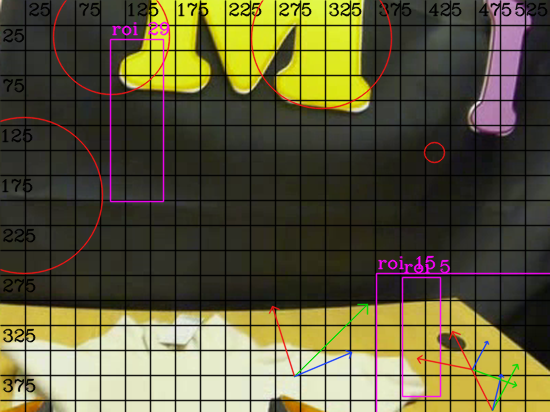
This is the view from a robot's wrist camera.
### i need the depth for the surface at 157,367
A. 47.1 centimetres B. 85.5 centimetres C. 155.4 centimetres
A.

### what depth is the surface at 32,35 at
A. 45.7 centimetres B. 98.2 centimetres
A.

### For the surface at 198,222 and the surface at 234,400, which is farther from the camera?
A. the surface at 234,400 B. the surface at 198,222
B.

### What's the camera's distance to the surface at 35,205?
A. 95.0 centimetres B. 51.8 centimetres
B.

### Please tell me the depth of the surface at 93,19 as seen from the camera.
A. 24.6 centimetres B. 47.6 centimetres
B.

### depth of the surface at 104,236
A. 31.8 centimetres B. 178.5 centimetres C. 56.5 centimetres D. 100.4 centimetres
C.

